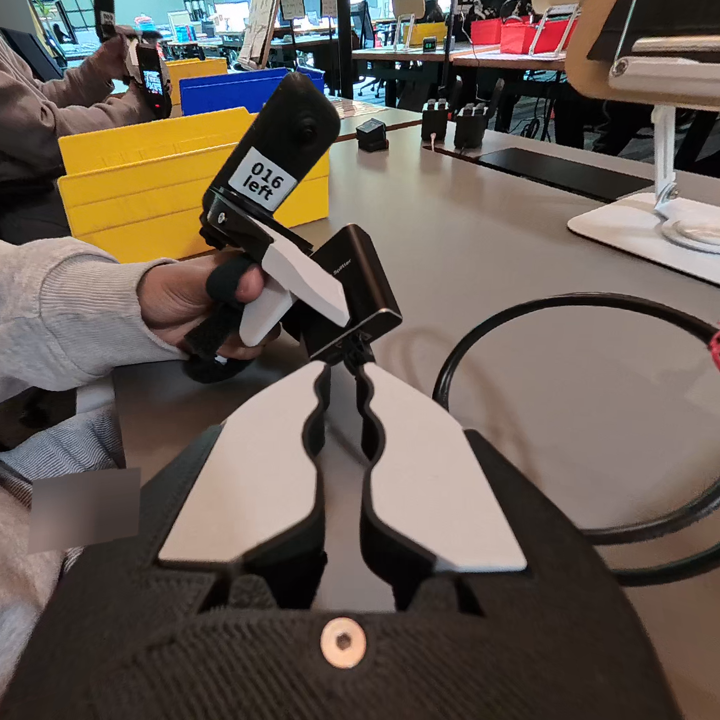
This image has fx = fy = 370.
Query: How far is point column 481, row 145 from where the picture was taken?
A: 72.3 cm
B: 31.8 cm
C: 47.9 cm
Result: A
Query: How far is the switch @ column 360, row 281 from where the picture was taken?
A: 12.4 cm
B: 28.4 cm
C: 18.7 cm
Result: C
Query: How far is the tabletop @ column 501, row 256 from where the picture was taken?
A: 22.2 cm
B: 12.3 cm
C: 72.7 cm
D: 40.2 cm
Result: D
